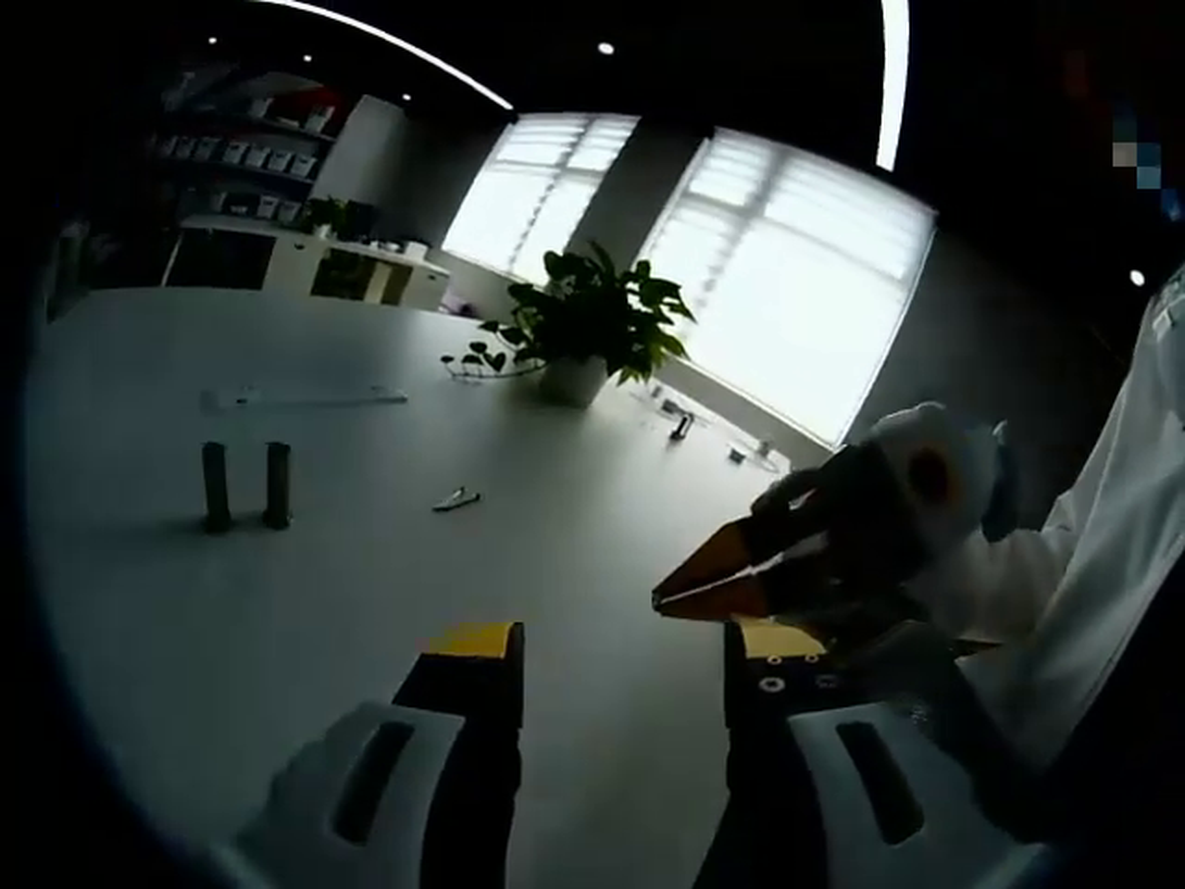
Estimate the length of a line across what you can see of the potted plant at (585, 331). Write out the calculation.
Actual size ≈ 32.8 cm
Edge pixels: (542, 372), (650, 270)
Size in pixels = √((650 - 542)² + (372 - 270)²) = 149 px
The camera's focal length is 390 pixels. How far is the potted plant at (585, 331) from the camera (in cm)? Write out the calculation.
Depth = focal length · actual size / size in pixels = 390 · 32.8 / 149 = 85.9 cm
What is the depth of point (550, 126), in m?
2.845
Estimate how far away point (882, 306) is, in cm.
183.6
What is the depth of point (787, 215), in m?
2.027
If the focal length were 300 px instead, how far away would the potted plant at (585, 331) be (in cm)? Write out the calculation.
Depth = focal length · actual size / size in pixels = 300 · 32.8 / 149 = 66.0 cm
